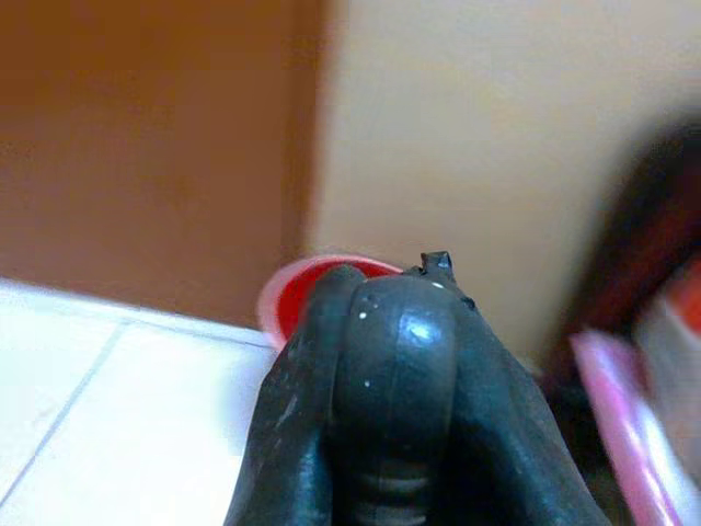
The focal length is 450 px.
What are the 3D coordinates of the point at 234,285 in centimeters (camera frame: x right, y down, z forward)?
(-22.3, 5.7, 85.4)

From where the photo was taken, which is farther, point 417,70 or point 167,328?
point 167,328

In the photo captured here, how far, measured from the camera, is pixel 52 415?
2.581 ft

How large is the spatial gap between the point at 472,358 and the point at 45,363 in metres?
1.016

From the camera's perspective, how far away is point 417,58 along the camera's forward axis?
0.564m

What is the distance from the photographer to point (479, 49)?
0.549m

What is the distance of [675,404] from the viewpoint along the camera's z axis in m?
0.496

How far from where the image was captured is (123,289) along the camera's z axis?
2.934 ft

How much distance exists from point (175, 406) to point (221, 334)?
0.548ft

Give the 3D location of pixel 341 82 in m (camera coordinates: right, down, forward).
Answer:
(-0.013, -0.231, 0.595)

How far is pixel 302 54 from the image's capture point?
0.576 m

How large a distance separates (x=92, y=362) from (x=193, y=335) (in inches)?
7.51

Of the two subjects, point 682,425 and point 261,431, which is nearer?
point 261,431

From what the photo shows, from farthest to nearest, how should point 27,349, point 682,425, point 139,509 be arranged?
1. point 27,349
2. point 139,509
3. point 682,425

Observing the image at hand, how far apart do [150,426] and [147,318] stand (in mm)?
236

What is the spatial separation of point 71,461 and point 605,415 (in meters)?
0.817

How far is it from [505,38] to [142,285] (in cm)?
76.2

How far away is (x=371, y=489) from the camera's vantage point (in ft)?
0.189

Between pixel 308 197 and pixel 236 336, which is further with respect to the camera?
pixel 236 336

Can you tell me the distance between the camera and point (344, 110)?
619 millimetres

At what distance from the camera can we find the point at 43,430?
0.769 metres

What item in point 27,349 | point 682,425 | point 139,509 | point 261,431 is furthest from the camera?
point 27,349

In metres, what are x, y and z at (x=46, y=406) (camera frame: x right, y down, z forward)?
(-0.549, 0.271, 0.799)
